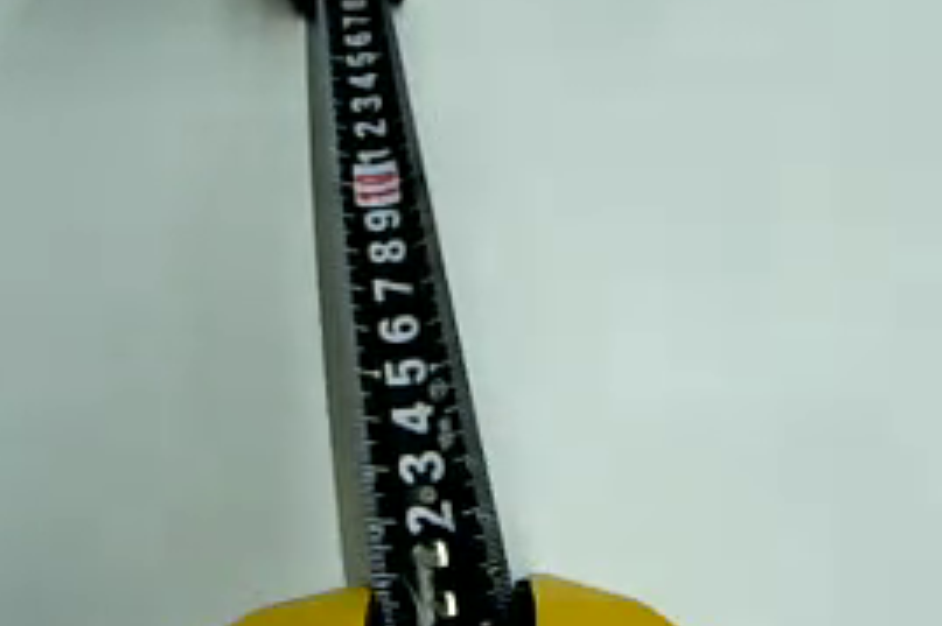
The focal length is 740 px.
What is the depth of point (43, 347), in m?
0.156
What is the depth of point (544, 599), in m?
0.096
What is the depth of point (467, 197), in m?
0.188
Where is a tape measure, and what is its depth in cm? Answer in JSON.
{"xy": [407, 431], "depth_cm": 13.6}
